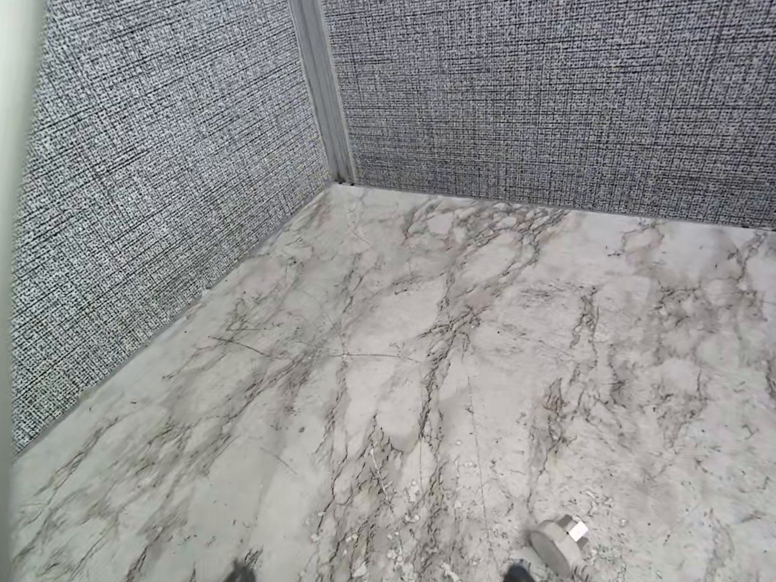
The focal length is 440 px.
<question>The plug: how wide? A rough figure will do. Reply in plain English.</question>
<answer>About 37 mm, judging by the image.</answer>
